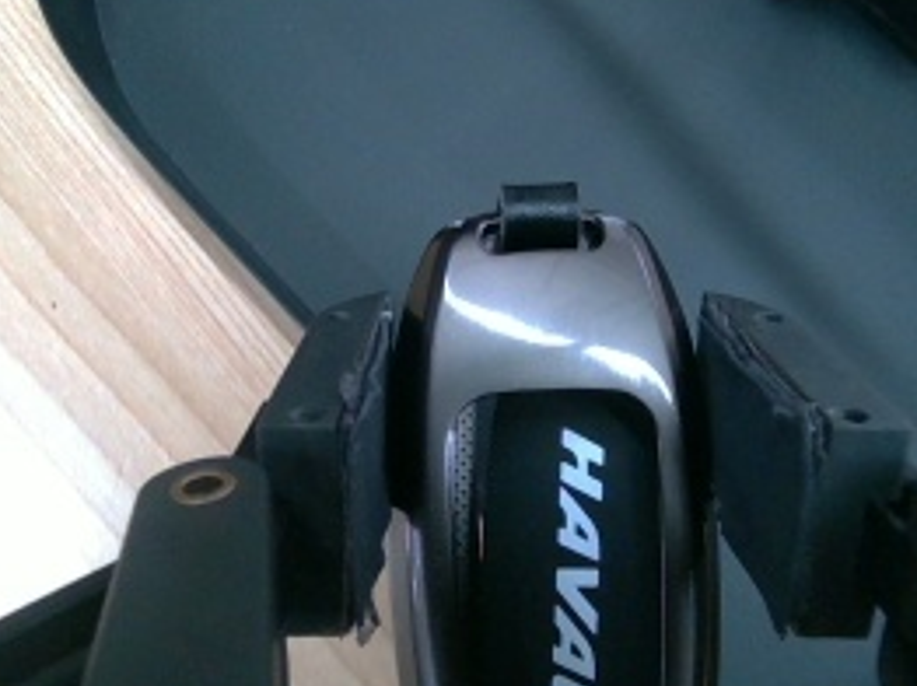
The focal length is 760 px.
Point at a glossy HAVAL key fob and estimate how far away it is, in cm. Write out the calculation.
Location: (551, 554)
Endpoints: (394, 462), (702, 455)
Size in pixels = sqrt((702 - 394)^2 + (462 - 455)^2) = 308 px
Real size: about 3.7 cm
Depth = focal length * real size / size in pixels = 760 * 3.7 / 308 = 9.1 cm
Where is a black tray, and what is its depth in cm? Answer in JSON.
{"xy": [362, 57], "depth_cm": 18.6}
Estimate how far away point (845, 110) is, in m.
0.18
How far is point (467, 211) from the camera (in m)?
0.18
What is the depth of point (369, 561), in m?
0.08
